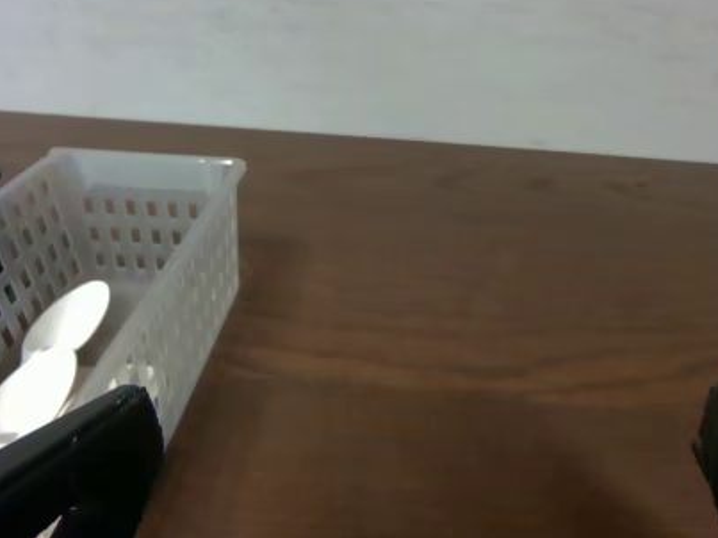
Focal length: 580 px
fingertip-to-white basket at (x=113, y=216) lateral offset	Left 192 millimeters
the white basket distance along gripper axis	253 millimeters
